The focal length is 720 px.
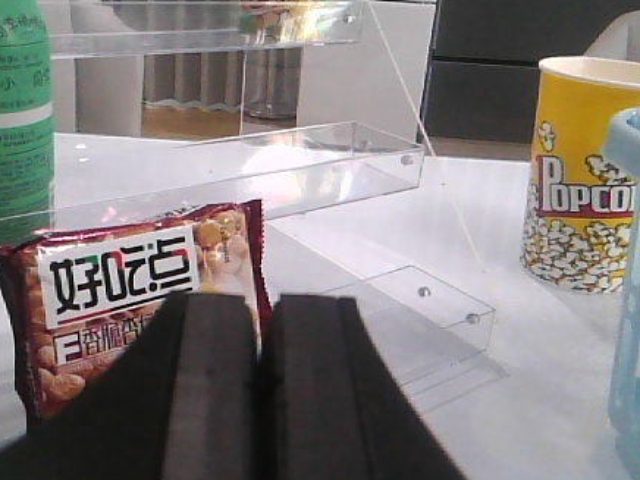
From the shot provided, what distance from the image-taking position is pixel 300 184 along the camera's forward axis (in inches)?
18.23

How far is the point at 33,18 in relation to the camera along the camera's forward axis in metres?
0.326

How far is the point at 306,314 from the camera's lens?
0.348ft

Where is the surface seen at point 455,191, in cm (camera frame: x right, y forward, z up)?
(15.5, 83.8, 5.6)

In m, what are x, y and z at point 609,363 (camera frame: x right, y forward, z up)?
(0.198, 0.526, -0.084)

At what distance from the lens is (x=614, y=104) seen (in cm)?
54.8

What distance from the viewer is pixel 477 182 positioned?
871mm

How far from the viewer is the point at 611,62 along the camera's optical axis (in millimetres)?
629

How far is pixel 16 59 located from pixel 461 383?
33.5 centimetres

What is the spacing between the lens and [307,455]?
0.077 m

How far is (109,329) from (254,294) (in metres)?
0.085

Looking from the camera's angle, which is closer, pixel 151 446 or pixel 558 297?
pixel 151 446

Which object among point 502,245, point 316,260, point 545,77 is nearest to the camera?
point 545,77

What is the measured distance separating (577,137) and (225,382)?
1.748ft

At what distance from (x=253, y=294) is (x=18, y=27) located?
180 mm

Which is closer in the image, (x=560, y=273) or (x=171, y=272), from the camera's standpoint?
(x=171, y=272)

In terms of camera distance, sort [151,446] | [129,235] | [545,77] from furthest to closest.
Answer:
[545,77] → [129,235] → [151,446]

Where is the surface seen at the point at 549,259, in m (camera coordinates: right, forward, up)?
(0.190, 0.624, -0.015)

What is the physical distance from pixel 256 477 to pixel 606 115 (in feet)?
1.761

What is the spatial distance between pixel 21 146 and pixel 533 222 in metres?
0.437

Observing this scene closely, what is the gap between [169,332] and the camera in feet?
0.325

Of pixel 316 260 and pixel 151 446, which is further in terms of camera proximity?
pixel 316 260

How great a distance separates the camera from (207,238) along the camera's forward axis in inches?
14.64
